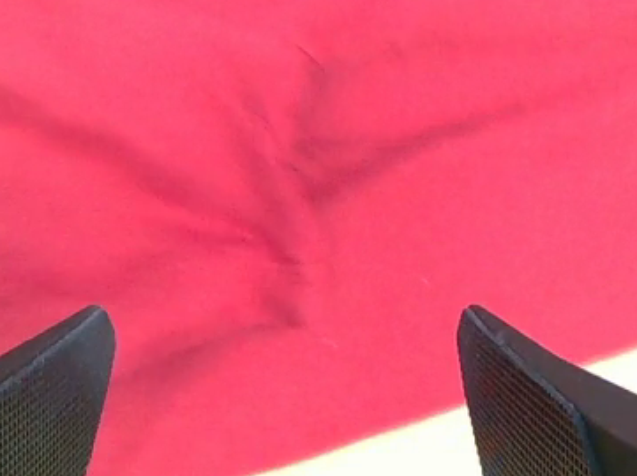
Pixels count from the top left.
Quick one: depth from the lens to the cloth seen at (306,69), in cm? About 26.3 centimetres.
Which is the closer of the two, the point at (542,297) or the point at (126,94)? The point at (126,94).
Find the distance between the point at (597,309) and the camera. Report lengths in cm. About 31.8 centimetres.
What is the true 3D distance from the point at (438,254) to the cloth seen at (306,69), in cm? About 9.4 centimetres.
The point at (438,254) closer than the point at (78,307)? No.
